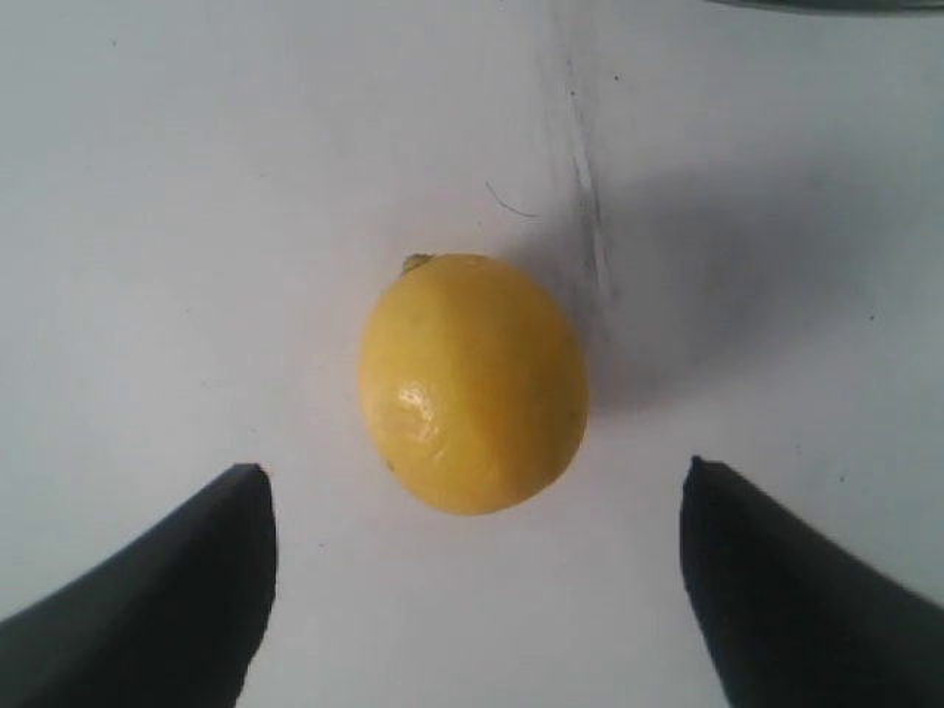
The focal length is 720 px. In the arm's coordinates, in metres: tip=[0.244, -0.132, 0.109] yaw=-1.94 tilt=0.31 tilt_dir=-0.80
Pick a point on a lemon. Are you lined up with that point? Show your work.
Lemon: at (469, 369)
Where the gripper would land: (450, 447)
Error right in the picture: about 0.004 m
Error up in the picture: about 0.019 m
Picture right, in the arm's axes = (cos(yaw), sin(yaw)) = (cos(-1.94), sin(-1.94)) = (-0.361, -0.933)
Picture up, in the arm's axes = (-sin(yaw), cos(yaw)) = (0.933, -0.361)
Move = error right * picture right + error up * picture up = 0.004 * (-0.361, -0.933) + 0.019 * (0.933, -0.361) = (0.016, -0.011) m
Target = tip + move = (0.244, -0.132) + (0.016, -0.011) = (0.260, -0.143) m
Distance to move = sqrt(0.016^2 + (-0.011)^2) = 0.019 m
Lined up (within 0.02 m)? 0.019 < 0.02, so yes
